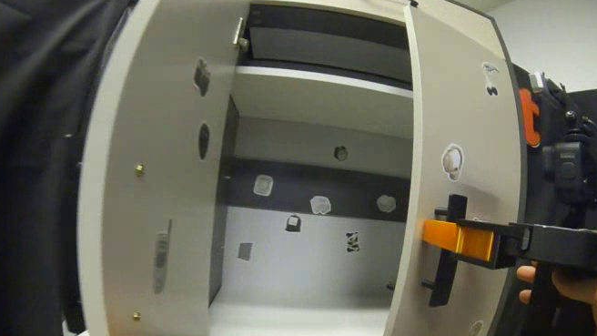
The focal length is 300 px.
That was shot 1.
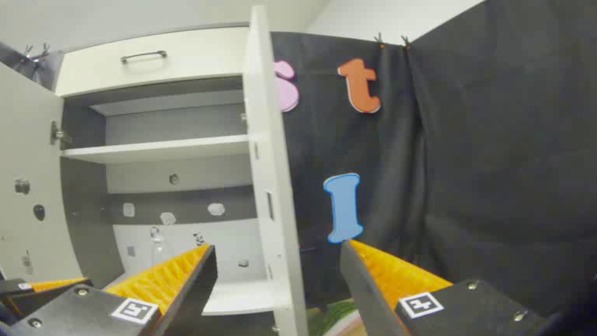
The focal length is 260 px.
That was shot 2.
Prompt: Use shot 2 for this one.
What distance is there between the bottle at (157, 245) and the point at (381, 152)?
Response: 901 mm

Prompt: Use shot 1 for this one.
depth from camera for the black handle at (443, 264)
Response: 254 mm

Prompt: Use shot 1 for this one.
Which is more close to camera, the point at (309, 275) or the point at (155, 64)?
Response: The point at (155, 64)

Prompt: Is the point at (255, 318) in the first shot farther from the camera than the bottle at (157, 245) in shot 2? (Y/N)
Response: N

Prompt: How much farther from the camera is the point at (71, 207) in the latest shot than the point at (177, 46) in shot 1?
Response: 230 mm

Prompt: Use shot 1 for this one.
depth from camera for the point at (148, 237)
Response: 158 mm

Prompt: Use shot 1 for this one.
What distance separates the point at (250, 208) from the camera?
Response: 622 mm

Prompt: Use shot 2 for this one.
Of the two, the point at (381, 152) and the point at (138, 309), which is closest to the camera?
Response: The point at (138, 309)

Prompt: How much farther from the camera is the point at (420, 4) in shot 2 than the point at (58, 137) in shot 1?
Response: 517 mm

